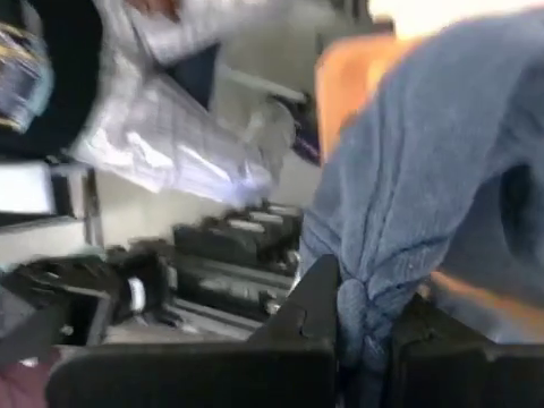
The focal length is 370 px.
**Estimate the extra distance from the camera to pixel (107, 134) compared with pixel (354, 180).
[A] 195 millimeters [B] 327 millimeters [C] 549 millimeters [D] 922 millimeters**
C

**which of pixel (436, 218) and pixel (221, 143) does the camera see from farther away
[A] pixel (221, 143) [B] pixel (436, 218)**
A

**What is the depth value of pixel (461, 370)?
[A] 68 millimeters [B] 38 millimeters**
B

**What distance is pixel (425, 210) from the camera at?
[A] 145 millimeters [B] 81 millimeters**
B

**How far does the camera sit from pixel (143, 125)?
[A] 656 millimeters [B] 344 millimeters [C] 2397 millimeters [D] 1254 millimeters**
A

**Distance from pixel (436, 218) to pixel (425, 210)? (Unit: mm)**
3 millimeters.

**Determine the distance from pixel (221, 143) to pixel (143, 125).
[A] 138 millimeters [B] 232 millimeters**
A

